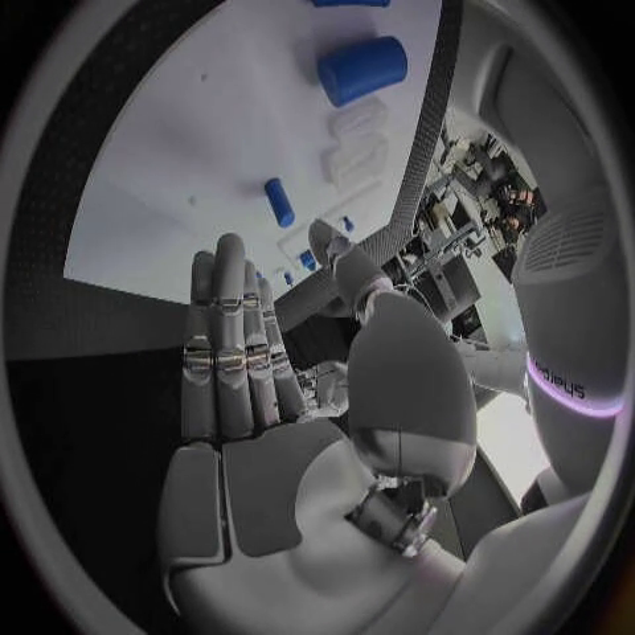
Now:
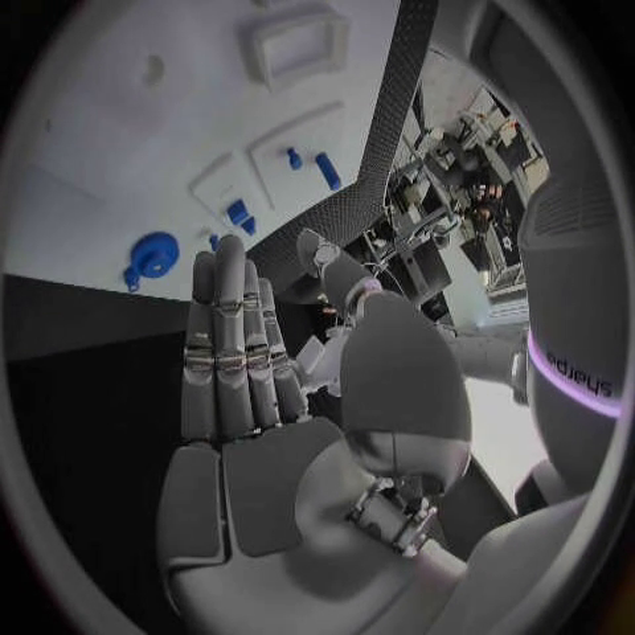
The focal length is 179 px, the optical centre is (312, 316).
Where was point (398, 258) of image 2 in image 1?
[428, 274]
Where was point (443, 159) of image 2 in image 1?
[471, 169]
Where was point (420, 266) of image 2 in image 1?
[449, 282]
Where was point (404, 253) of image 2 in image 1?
[433, 269]
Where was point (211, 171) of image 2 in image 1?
[294, 233]
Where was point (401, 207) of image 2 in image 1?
[430, 223]
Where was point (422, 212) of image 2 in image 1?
[451, 227]
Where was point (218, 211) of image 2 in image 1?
[294, 257]
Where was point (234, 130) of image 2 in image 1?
[312, 209]
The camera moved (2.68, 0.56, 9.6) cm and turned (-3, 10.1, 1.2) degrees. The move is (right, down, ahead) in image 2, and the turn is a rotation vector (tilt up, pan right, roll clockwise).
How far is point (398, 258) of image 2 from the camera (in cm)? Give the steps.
Same point in image 1: (428, 274)
Lens distortion: too large to triangulate
Estimated depth ≈ 114.8 cm
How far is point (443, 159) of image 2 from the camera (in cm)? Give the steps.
Same point in image 1: (471, 169)
Lens distortion: too large to triangulate
Estimated depth ≈ 182.6 cm
